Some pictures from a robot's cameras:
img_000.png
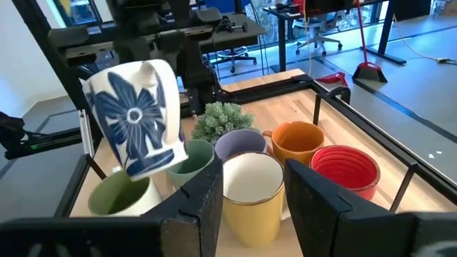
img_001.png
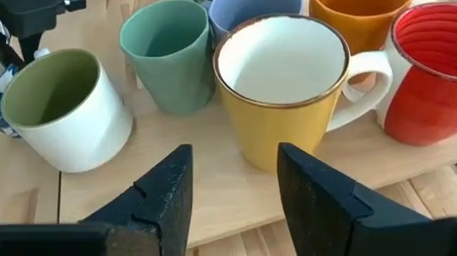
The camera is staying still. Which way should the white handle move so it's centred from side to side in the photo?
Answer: Left.
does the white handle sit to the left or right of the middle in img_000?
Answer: Left.
